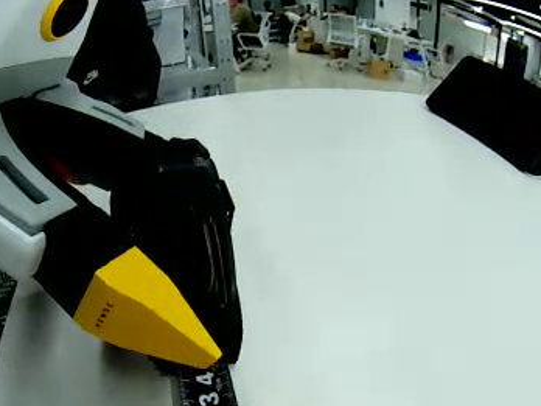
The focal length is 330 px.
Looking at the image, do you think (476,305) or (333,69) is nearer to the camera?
(476,305)

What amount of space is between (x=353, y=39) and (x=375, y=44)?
32.2cm

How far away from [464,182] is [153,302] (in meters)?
0.314

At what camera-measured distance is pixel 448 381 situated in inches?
5.04

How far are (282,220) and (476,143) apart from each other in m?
0.345

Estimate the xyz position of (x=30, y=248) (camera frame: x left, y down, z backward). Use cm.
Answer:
(7.7, 1.1, -8.5)

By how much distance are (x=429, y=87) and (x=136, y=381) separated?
15.066ft

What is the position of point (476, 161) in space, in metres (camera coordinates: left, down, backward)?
(-0.254, -0.064, -0.349)

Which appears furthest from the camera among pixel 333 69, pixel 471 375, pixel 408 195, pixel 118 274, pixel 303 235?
pixel 333 69

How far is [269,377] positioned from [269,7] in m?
6.342

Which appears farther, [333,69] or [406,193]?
[333,69]

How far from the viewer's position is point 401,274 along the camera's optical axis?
19.1 centimetres

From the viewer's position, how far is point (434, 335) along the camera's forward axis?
152 millimetres

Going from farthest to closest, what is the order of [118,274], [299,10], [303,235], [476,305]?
1. [299,10]
2. [303,235]
3. [476,305]
4. [118,274]

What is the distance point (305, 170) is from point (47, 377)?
0.856 feet

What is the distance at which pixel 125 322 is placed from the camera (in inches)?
4.03

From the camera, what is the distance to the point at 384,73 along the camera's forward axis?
4069mm

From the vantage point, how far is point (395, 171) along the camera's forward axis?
308 millimetres

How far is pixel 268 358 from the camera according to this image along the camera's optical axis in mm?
145

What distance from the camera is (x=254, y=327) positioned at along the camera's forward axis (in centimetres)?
16.1

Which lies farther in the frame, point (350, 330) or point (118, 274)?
point (350, 330)

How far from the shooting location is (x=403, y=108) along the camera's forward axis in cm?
49.9

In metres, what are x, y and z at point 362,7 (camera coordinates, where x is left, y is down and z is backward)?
(-1.798, -3.667, -5.149)
